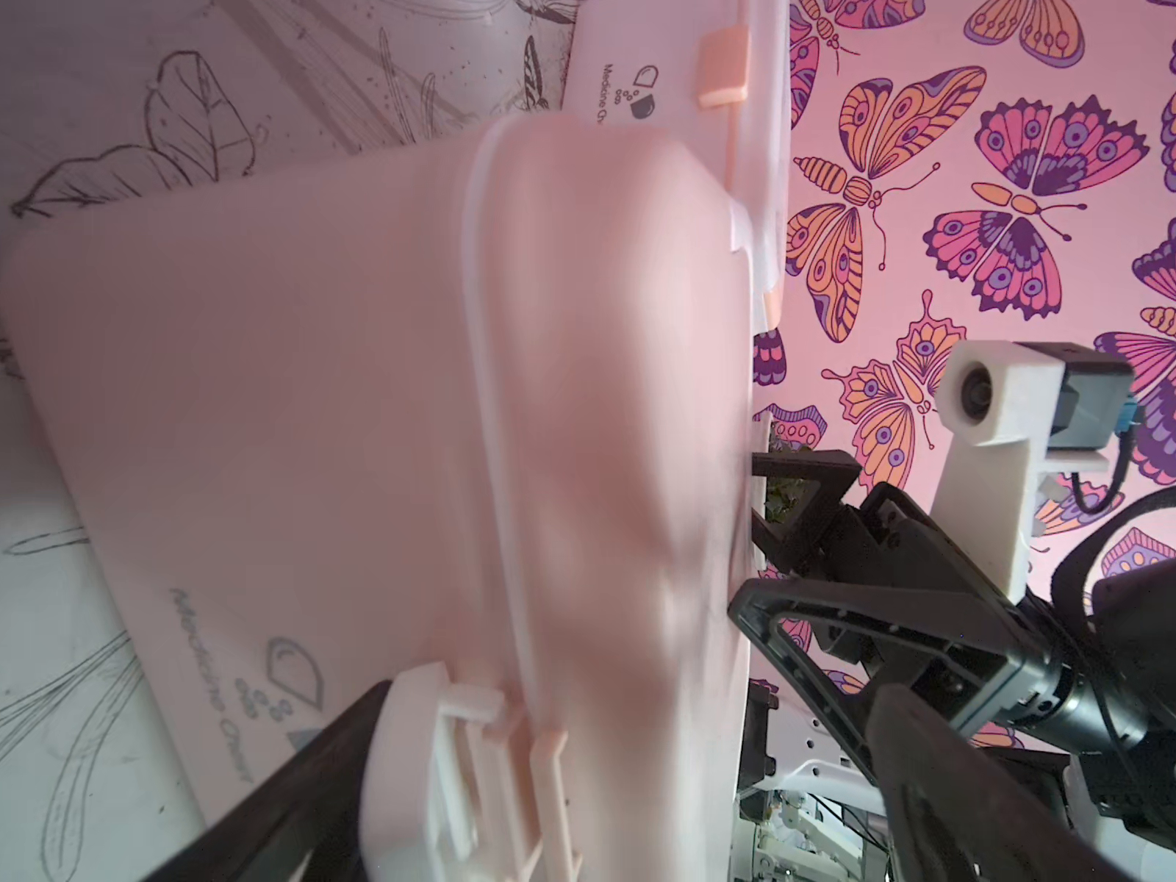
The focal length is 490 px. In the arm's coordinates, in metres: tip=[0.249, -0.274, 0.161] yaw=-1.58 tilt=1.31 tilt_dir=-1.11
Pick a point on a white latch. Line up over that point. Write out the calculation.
White latch: pixel (438, 763)
Going straight down, the gripper lands at: (260, 645)
Error right in the picture ≈ -0.025 m, ignoring height (the point only appears right of the landing spot because of the viewpoint)
Error up in the picture ≈ 0.002 m
Picture right, in the arm's axes = (cos(yaw), sin(yaw)) = (cos(-1.58), sin(-1.58)) = (-0.009, -1.000)
Picture up, in the arm's axes = (-sin(yaw), cos(yaw)) = (1.000, -0.009)
Move = error right × picture right + error up × picture up = -0.025 × (-0.009, -1.000) + 0.002 × (1.000, -0.009) = (0.002, 0.025) m
Target = tip + move = (0.249, -0.274) + (0.002, 0.025) = (0.251, -0.249) m
Distance to move = √(0.002² + 0.025²) = 0.025 m
Already lined up (within 0.02 m)? 0.025 ≥ 0.02, so no
